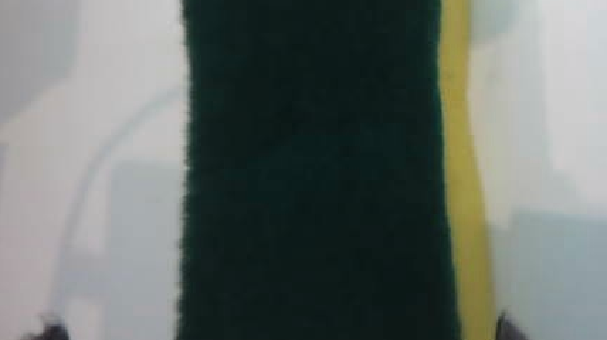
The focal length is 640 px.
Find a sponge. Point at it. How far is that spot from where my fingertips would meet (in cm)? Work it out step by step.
Where the fingertips would meet: at (285, 326), depth ~ 9.6 cm
Sponge: at (325, 165), depth ~ 14.7 cm
Ahead = object depth - fingertip depth = 14.7 - 9.6 = 5.1 cm
Right of the fingertips ~ 0.4 cm
Down from the fingertips ~ -1.7 cm
Straight-line distance = sqrt(ahead**2 + right**2 + down**2) = sqrt(5.1**2 + 0.4**2 + (-1.7)**2) = 5.4 cm
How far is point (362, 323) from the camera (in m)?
0.136
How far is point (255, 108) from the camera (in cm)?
15.7
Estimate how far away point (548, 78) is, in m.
0.153
